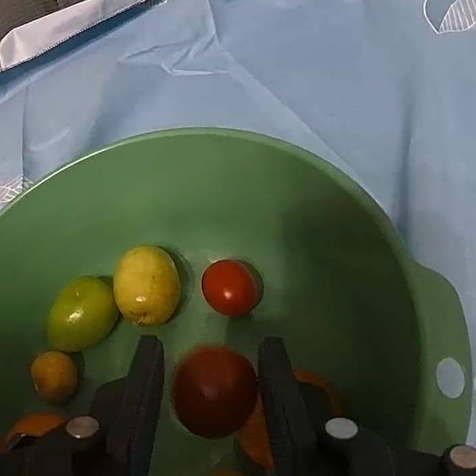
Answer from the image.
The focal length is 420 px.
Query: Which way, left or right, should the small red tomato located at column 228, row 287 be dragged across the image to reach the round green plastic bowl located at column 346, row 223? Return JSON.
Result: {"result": "right"}
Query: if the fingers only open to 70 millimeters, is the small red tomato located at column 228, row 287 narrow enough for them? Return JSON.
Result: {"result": true}
